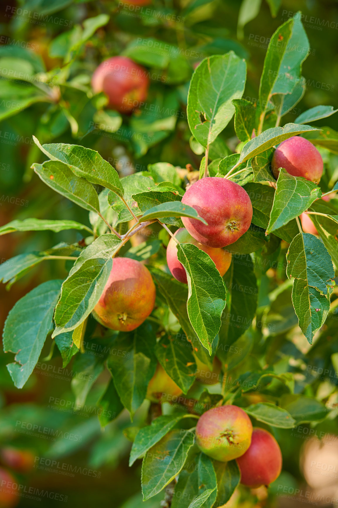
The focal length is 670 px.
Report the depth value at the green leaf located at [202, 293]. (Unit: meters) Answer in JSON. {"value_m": 0.53}
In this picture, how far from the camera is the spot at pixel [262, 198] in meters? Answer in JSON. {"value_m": 0.58}
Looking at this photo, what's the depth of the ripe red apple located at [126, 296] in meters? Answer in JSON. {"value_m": 0.58}
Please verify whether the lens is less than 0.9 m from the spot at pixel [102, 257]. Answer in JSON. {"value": true}
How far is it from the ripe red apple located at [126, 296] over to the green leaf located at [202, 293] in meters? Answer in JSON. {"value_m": 0.08}
